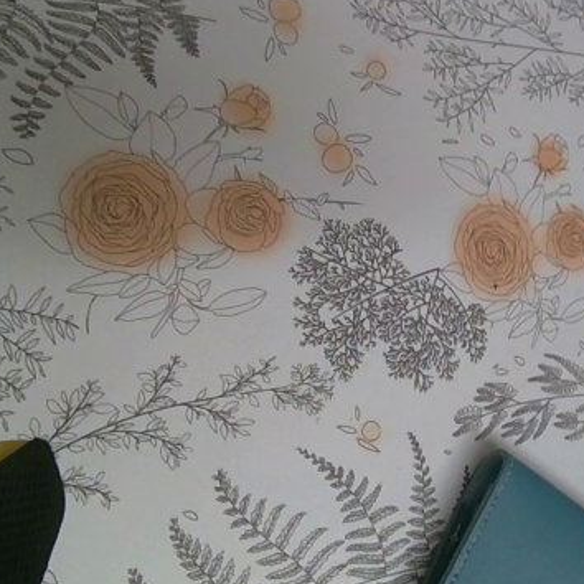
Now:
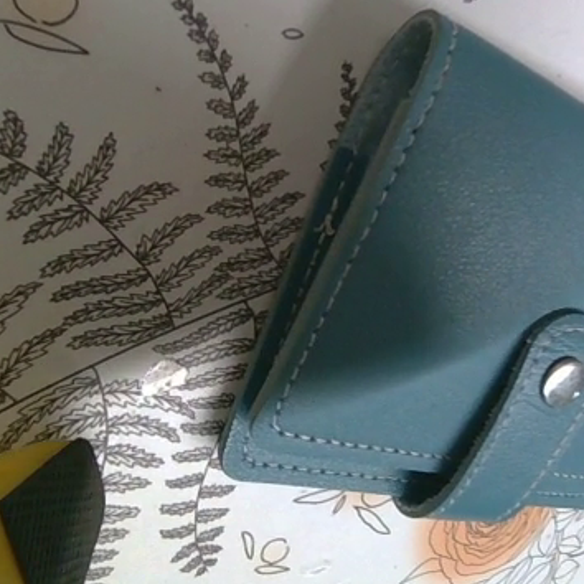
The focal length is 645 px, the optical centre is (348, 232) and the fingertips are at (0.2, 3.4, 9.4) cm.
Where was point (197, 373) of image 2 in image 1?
out of view
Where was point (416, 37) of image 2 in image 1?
[496, 459]
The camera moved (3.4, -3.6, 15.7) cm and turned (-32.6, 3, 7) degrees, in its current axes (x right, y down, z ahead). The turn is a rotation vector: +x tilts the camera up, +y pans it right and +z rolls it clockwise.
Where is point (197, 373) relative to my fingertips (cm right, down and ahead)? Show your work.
Same point in image 1: out of view, so can't triangulate
Estimated depth: about 10.5 cm
Right of the camera = (x - centre x) * depth / focal length = (197 - 348) * 10.5 / 645 = -2.5 cm
Down from the camera = (y - centre y) * depth / focal length = (373 - 232) * 10.5 / 645 = 2.3 cm
Offset = (right, down, depth) - fingertips = (-2.5, 2.3, 10.5) - (0.2, 3.4, 9.4) = (-2.7, -1.1, 1.1) cm
Between the fingers? maybe
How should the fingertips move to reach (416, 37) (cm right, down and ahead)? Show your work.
Same point in image 1: (496, 459)
Lens distortion: small
Corrected for the turn = (496, 459) rotated by (32.6, -3, -7) degrees = (460, 64)
Parallax in x = 460 - 416 = 44 px
Pixels from centre = 460 - 348 = 112 px
Depth = (focal length * move right - pixels from centre * move ahead) / parallax = (645 * 3.4 - 112 * 15.7) / 44 = (2193 - 1758.4) / 44 = 434.6 / 44 = 9.9 cm
Right of the camera = (x - centre x) * depth / focal length = (416 - 348) * 9.9 / 645 = 1.0 cm
Down from the camera = (y - centre y) * depth / focal length = (37 - 232) * 9.9 / 645 = -3.0 cm
Offset = (right, down, depth) - fingertips = (1.0, -3.0, 9.9) - (0.2, 3.4, 9.4) = (0.8, -6.4, 0.5) cm
Between the fingers? no
